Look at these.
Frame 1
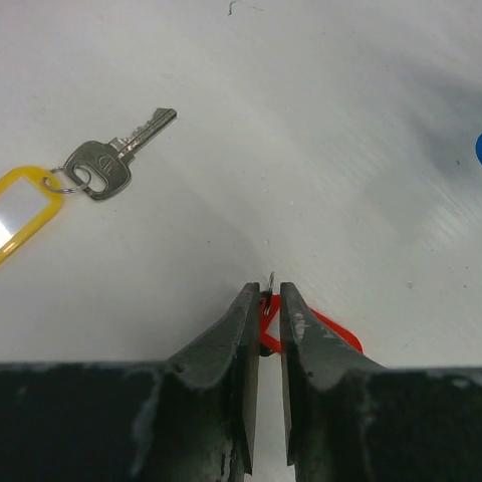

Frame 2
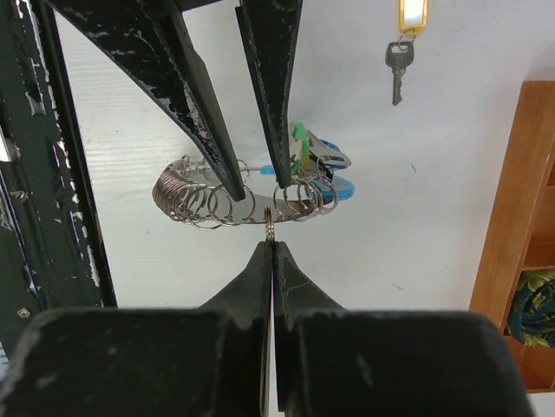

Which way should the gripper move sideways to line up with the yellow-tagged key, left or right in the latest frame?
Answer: right
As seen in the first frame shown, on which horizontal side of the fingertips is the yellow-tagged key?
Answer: left
